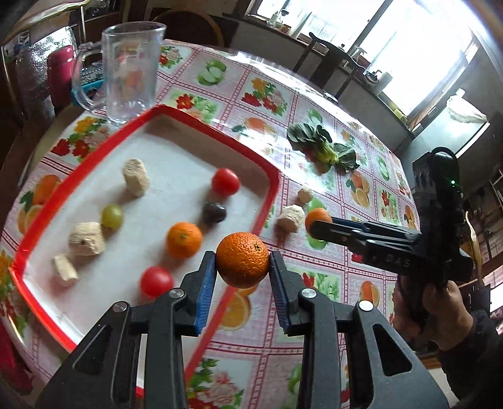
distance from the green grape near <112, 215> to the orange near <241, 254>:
13.5 centimeters
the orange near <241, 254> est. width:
3.0 centimeters
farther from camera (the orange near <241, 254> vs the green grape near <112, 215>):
the green grape
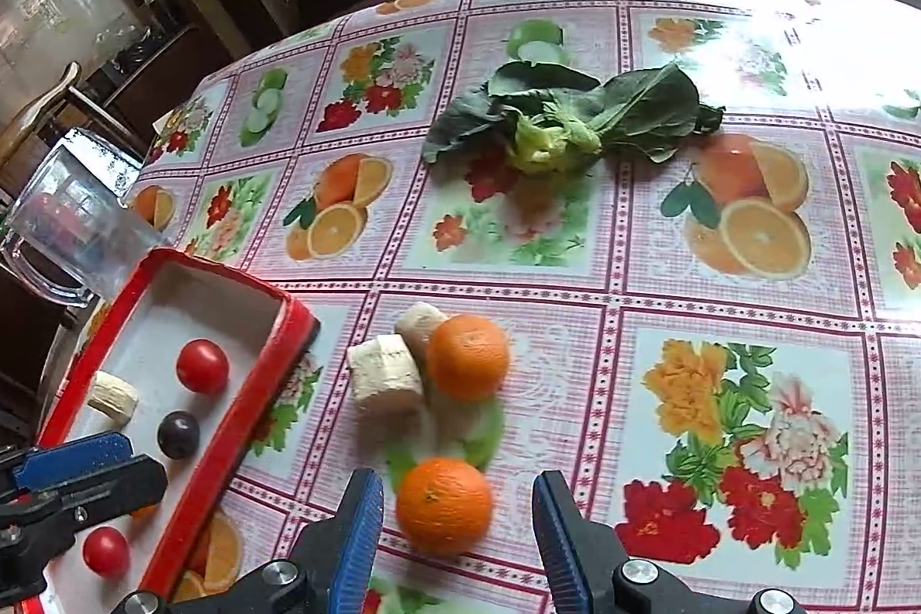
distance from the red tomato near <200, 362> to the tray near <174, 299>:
12.1 centimeters
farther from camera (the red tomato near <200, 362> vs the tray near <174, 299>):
the tray
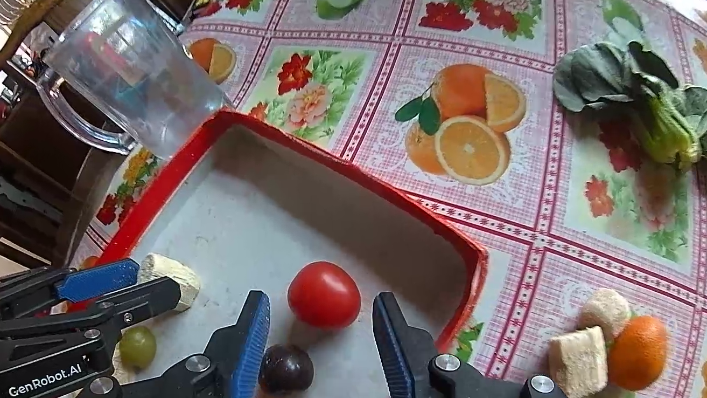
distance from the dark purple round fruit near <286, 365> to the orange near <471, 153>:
15.1 centimeters
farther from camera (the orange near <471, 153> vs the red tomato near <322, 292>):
the orange
